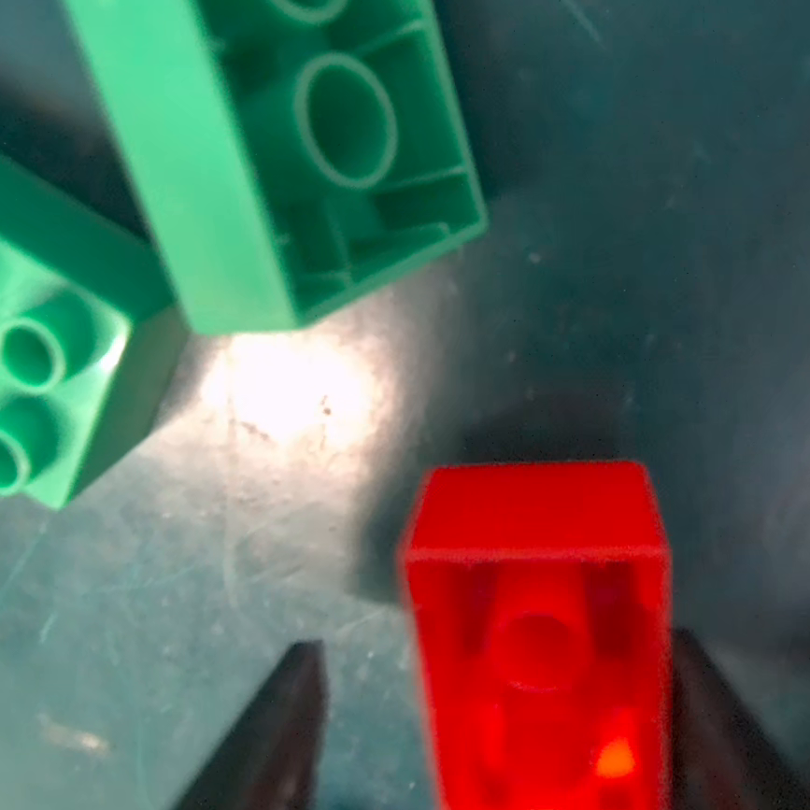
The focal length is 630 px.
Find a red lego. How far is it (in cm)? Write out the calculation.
Location: (534, 561)
Endpoints: (425, 693), (666, 689)
Size in the image = sqrt((666 - 425)^2 + (693 - 689)^2) = 241 px
True size: about 2.9 cm
Distance = focal length * true size / size in the image = 630 * 2.9 / 241 = 7.6 cm
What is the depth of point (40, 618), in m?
0.121
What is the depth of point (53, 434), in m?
0.086
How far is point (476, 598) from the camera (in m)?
0.075
